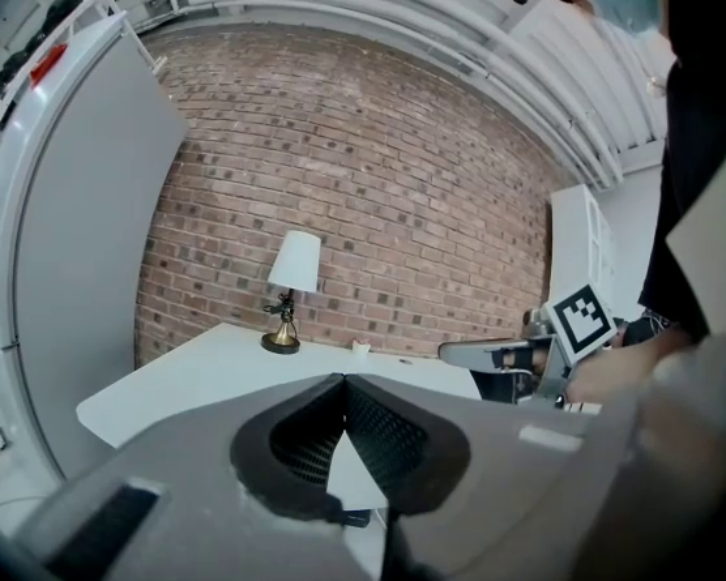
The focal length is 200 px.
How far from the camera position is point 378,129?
2.465 ft

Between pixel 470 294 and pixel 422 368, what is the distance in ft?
1.490

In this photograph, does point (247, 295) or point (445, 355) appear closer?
point (445, 355)

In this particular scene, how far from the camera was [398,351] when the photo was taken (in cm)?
85.1

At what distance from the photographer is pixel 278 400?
0.244ft

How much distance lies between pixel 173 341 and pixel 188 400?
58.3cm

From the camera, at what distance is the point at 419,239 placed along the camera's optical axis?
838 millimetres

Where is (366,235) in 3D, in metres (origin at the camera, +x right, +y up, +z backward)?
(0.015, 0.221, -0.774)

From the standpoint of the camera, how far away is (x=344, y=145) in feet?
2.358

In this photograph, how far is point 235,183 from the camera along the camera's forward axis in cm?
62.0

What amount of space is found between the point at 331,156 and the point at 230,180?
426 millimetres

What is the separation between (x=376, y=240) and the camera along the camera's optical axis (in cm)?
78.7

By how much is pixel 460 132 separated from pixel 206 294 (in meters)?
1.491

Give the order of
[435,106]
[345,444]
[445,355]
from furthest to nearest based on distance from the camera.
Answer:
1. [435,106]
2. [345,444]
3. [445,355]

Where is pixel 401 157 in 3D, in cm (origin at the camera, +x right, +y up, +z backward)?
(18.7, 60.5, -79.0)

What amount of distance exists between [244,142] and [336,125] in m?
0.404

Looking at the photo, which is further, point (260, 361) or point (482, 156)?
point (482, 156)

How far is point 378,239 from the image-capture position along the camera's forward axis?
31.01 inches

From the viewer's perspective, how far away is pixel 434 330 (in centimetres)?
89.1

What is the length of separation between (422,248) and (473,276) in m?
0.325

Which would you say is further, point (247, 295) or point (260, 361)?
point (247, 295)

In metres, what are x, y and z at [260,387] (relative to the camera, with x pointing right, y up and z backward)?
(-0.225, -0.221, -0.385)

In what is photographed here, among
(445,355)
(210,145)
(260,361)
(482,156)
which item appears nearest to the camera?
(445,355)
